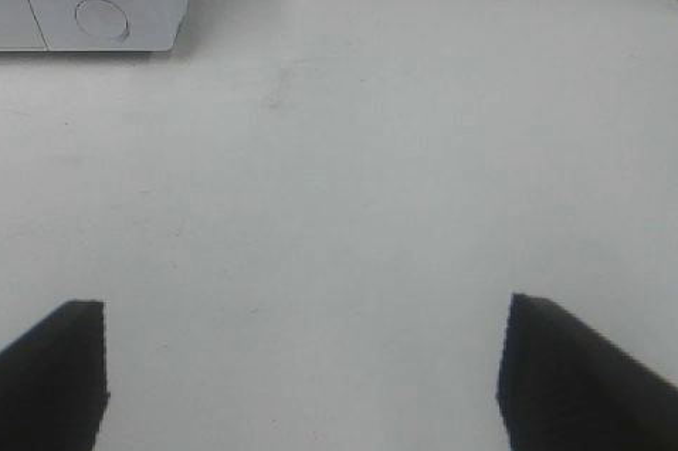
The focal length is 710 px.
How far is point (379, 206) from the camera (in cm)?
44.8
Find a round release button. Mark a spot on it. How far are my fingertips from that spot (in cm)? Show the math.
Where the fingertips would meet: pixel (304, 349), depth ≈ 12.0 cm
Round release button: pixel (99, 19), depth ≈ 50.1 cm
Ahead = object depth - fingertip depth = 50.1 - 12.0 = 38.1 cm
Right of the fingertips ≈ -14.3 cm
Down from the fingertips ≈ -13.4 cm
Straight-line distance = √(ahead² + right² + down²) = √(38.1² + (-14.3)² + (-13.4)²) = 42.8 cm
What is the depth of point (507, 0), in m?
0.583
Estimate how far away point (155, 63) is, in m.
0.540
